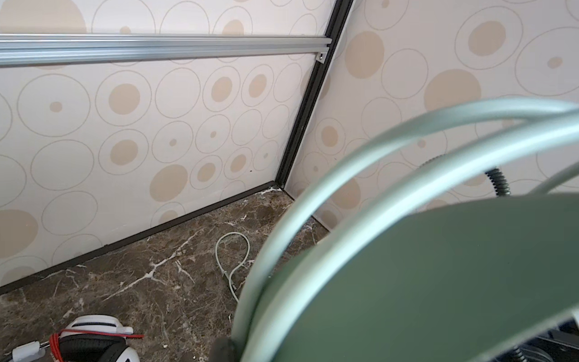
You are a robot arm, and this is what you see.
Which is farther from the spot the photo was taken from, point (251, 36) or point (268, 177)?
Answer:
Farther: point (268, 177)
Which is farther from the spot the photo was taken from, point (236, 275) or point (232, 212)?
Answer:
Farther: point (232, 212)
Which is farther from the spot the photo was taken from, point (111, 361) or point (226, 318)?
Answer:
Farther: point (226, 318)
